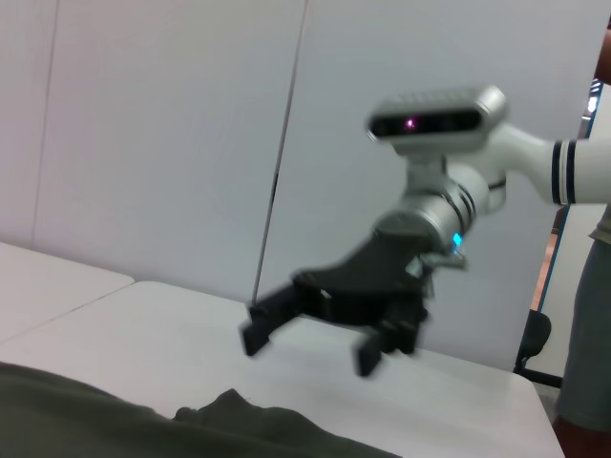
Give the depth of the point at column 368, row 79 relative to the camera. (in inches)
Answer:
31.9
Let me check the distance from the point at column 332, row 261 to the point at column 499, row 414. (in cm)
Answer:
31.2
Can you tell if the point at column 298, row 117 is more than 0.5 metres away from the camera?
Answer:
yes
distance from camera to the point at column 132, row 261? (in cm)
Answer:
93.6
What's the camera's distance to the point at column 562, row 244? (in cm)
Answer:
253.9
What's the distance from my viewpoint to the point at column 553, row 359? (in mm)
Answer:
2641
